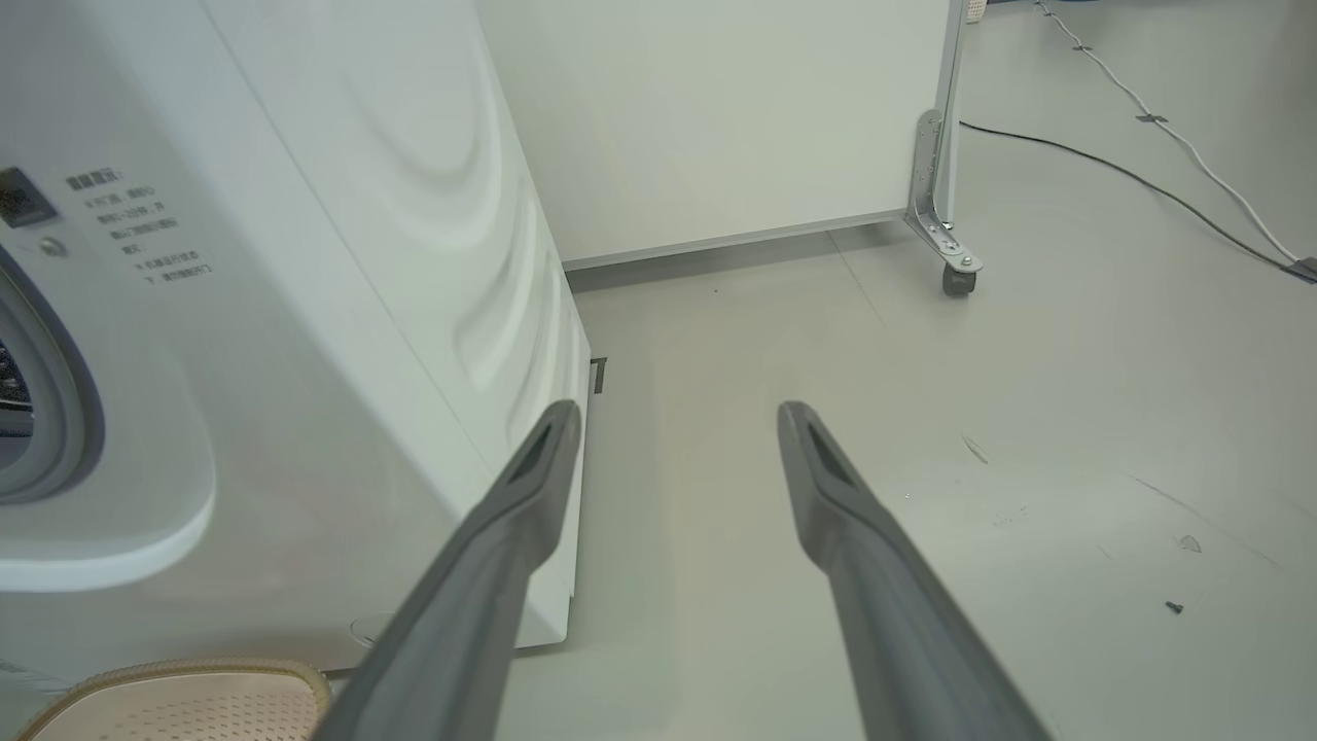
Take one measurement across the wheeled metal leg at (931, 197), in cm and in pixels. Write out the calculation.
Actual size ≈ 25.6 cm
Opposite edges: (916, 139), (957, 294)
Apparent size = sqrt((957 - 916)^2 + (294 - 139)^2) = 160 px
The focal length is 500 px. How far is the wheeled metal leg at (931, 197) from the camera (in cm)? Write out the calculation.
Distance from the camera = focal length * actual size / apparent size = 500 * 25.6 / 160 = 80.0 cm
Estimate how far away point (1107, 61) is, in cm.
150.0
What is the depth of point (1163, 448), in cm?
53.4
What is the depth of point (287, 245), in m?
0.209
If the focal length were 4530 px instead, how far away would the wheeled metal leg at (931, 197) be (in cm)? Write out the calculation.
Distance from the camera = focal length * actual size / apparent size = 4530 * 25.6 / 160 = 724.8 cm
